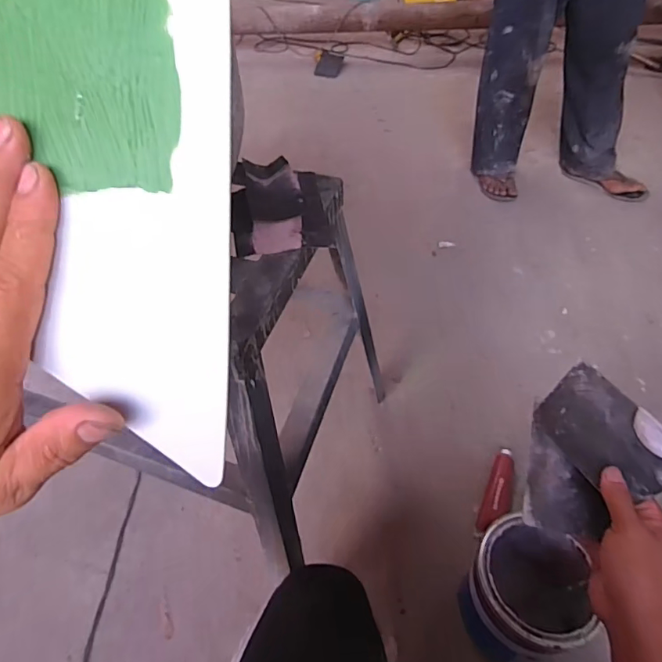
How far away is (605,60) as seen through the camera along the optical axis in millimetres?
1291

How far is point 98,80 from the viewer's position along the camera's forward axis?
0.586ft

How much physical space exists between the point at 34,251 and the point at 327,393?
0.57 m

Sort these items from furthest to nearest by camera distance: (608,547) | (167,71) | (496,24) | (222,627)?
(496,24) > (222,627) > (608,547) > (167,71)

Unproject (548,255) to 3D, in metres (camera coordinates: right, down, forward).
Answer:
(0.593, -0.210, 1.349)

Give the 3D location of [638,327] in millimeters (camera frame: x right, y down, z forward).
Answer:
(753, -12, 1233)

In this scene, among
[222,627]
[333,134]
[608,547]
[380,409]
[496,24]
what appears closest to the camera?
[608,547]

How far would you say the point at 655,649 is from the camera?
0.39 m

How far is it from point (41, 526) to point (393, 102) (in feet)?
6.13

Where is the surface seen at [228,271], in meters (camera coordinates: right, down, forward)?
(-0.039, -0.023, 0.184)

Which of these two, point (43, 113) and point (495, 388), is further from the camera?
point (495, 388)

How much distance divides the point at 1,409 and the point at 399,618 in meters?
0.81

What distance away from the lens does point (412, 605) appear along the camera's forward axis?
0.84 m

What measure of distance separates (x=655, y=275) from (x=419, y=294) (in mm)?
638

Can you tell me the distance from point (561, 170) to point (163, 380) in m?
1.77

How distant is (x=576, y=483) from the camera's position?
491 mm

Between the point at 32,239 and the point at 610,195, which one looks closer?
the point at 32,239

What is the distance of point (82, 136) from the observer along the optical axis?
0.605 ft

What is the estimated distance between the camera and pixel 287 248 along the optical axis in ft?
1.76

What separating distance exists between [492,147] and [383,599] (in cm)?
133.4

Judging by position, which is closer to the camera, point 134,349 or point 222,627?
point 134,349

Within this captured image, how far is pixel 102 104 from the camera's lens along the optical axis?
18.1 cm

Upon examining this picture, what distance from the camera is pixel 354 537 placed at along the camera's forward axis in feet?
3.02
